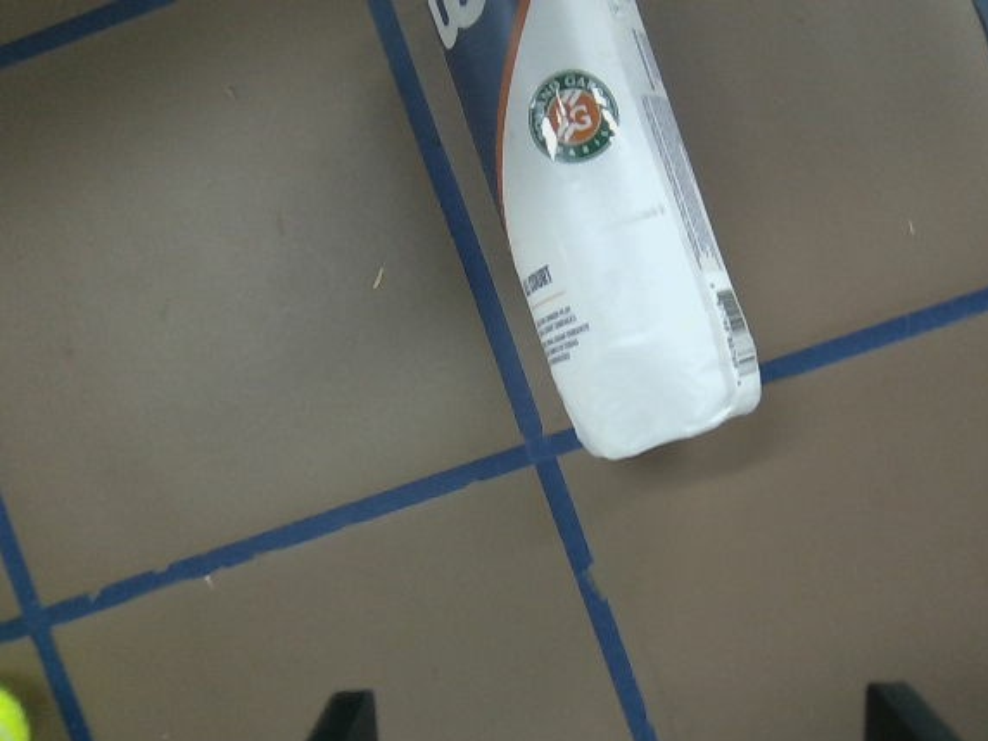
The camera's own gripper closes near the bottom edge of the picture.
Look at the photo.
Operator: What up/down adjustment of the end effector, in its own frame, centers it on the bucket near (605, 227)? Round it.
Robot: Up 11 cm
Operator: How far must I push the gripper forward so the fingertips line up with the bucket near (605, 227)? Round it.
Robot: Approx. 15 cm
